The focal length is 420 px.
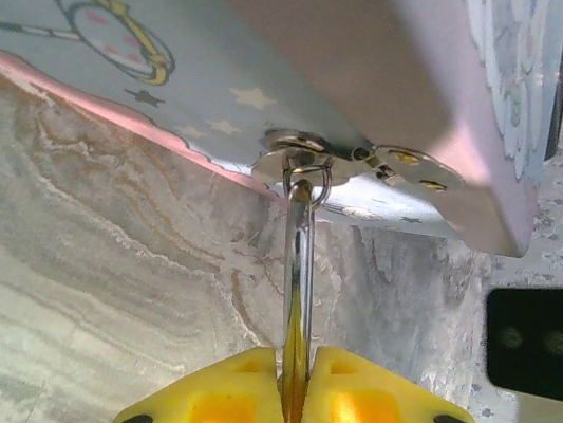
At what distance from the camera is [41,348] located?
0.085 meters

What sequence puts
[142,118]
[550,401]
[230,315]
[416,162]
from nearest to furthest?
1. [416,162]
2. [142,118]
3. [230,315]
4. [550,401]

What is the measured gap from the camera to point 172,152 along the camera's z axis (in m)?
0.107

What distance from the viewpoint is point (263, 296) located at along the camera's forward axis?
0.144 m

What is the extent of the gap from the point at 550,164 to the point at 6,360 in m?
0.738

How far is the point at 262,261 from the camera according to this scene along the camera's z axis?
0.464ft

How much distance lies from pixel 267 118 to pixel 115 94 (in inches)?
1.23

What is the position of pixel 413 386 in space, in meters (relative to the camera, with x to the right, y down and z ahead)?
(0.023, 0.030, 0.071)

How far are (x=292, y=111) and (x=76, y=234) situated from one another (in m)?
0.056

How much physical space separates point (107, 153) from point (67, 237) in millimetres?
20

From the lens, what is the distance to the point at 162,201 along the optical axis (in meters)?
0.105

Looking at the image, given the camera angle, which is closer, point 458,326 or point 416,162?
point 416,162

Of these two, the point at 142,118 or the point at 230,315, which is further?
the point at 230,315

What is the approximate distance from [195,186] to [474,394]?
2.001 feet

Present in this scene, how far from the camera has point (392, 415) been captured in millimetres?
65

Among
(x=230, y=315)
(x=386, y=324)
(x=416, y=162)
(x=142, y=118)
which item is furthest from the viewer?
(x=386, y=324)

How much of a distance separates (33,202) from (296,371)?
60mm

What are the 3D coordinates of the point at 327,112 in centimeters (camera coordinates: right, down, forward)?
(0.7, -1.4, 6.0)

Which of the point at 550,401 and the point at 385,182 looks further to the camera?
the point at 550,401

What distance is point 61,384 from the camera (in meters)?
0.089

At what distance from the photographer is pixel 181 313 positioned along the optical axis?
11.4 cm

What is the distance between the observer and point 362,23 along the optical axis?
0.127 feet

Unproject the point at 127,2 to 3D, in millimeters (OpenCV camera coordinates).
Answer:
(-17, -23, 46)
